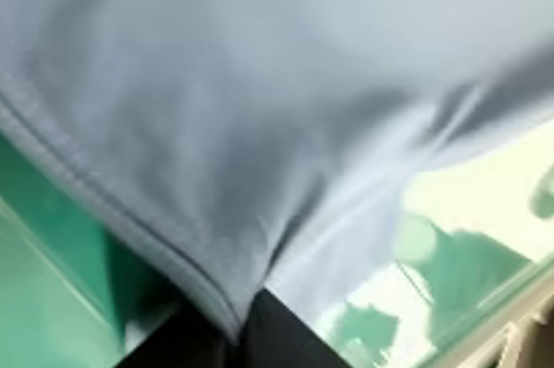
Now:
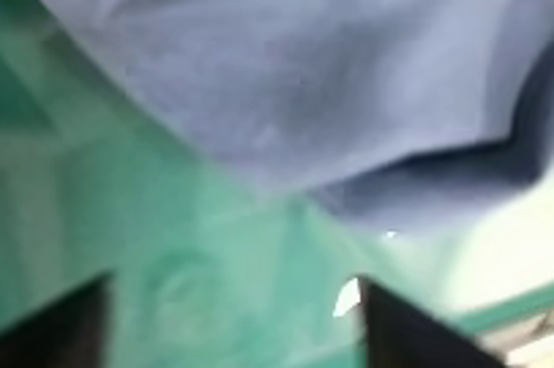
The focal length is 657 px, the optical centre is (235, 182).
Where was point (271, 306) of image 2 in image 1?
out of view
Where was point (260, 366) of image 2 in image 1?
out of view
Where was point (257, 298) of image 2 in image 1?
out of view
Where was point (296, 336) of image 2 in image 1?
out of view
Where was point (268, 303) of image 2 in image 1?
out of view
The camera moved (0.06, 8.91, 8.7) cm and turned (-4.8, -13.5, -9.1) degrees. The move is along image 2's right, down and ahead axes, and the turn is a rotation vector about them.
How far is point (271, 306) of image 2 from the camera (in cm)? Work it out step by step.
Same point in image 1: out of view, so can't triangulate
Estimated depth ~ 28.2 cm
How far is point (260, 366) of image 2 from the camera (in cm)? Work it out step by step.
Same point in image 1: out of view, so can't triangulate
Estimated depth ~ 30.5 cm
